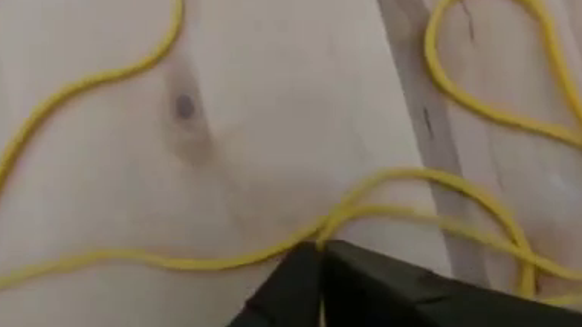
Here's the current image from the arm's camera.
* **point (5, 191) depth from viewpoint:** 0.104 meters
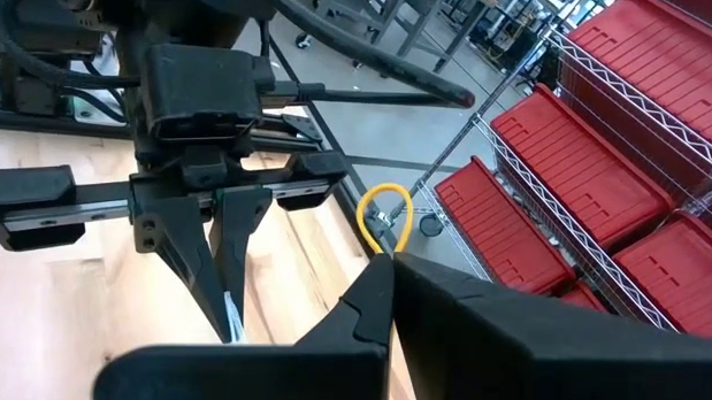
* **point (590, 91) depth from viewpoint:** 1.126 meters
